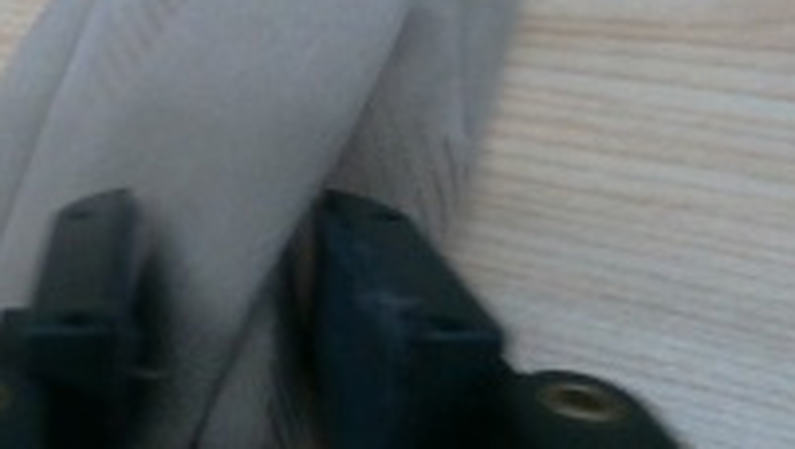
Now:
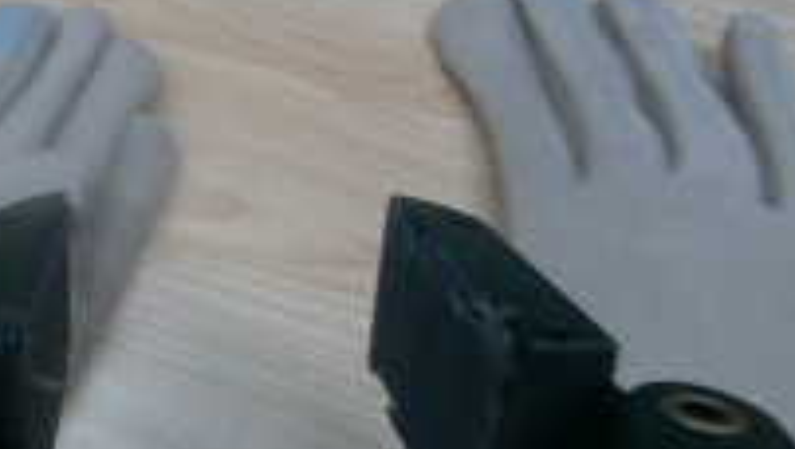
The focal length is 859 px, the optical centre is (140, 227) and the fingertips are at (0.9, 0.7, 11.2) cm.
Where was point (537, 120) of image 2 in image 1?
out of view
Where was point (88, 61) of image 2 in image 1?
out of view
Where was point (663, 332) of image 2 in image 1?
out of view
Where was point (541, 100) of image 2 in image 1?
out of view
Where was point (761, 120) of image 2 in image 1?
out of view
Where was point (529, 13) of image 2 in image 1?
out of view
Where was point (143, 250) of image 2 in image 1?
[510, 46]
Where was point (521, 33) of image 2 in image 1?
out of view
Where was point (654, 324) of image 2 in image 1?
out of view
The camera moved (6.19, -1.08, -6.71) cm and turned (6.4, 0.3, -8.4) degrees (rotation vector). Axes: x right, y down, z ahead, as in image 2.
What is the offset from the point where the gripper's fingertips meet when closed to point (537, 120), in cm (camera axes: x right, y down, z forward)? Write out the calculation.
In image 1: out of view, so can't triangulate
Depth by eye ≈ 21.3 cm
Right of the camera = (x − centre x) × depth / focal length = (537 − 140) × 21.3 / 859 = 9.8 cm
Down from the camera = (y − centre y) × depth / focal length = (120 − 227) × 21.3 / 859 = -2.7 cm
Offset = (right, down, depth) − fingertips = (9.8, -2.7, 21.3) − (0.9, 0.7, 11.2) = (8.9, -3.4, 10.1) cm
Is that point where the fingertips would close? no
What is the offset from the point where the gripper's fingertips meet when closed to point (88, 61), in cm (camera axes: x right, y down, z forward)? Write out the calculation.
In image 1: out of view, so can't triangulate
Depth by eye ≈ 22.9 cm
Right of the camera = (x − centre x) × depth / focal length = (88 − 140) × 22.9 / 859 = -1.4 cm
Down from the camera = (y − centre y) × depth / focal length = (61 − 227) × 22.9 / 859 = -4.4 cm
Offset = (right, down, depth) − fingertips = (-1.4, -4.4, 22.9) − (0.9, 0.7, 11.2) = (-2.3, -5.1, 11.7) cm
Is that point where the fingertips would close? no
